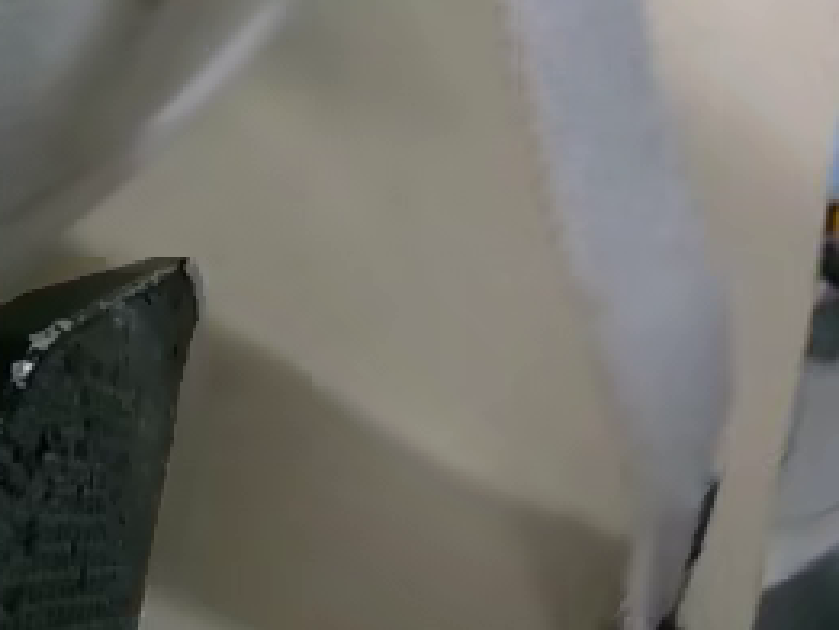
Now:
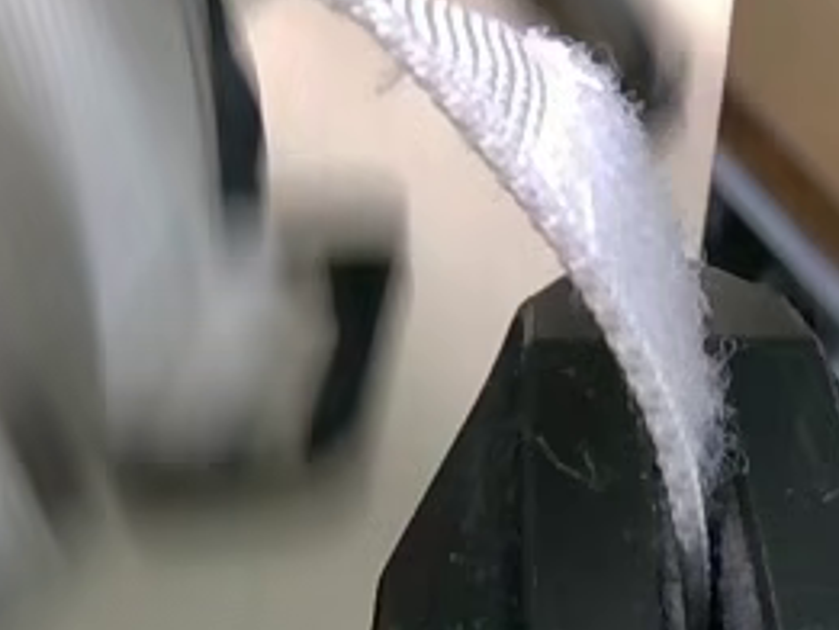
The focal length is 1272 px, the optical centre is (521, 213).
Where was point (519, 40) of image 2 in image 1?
moved
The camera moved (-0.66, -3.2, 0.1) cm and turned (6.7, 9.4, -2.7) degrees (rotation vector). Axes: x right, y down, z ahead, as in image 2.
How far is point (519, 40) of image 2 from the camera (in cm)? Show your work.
Match in image 1: it moved, so can't triangulate
Depth: about 7.4 cm
